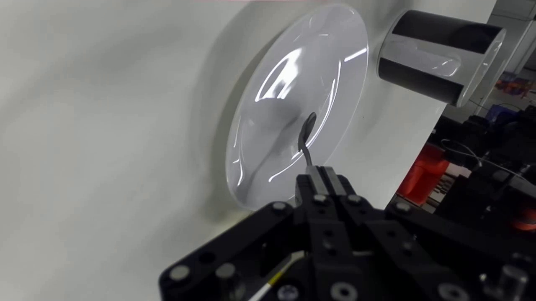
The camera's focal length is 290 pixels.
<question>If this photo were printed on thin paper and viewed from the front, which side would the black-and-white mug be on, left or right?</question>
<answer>right</answer>
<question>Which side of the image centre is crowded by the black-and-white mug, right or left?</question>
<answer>right</answer>
